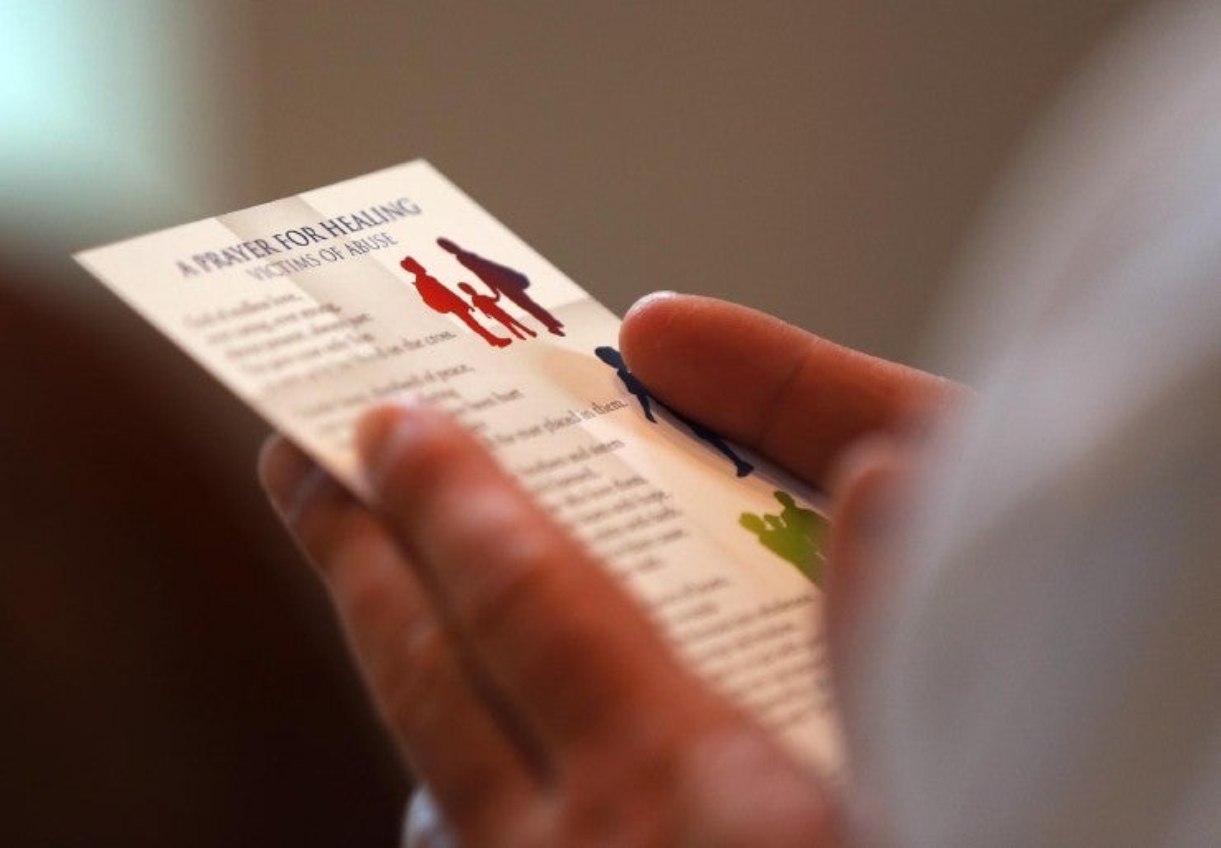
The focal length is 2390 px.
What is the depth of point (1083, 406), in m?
0.28
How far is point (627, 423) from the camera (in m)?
0.42
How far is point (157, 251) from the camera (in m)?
0.41
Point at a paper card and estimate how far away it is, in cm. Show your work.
Location: (512, 386)
Opposite edges: (202, 221), (815, 617)
Span in the image = sqrt((815 - 202)**2 + (617 - 221)**2) = 730 px
Physical span ~ 12.5 cm
Depth = focal length * physical span / span in the image = 2390 * 12.5 / 730 = 40.9 cm
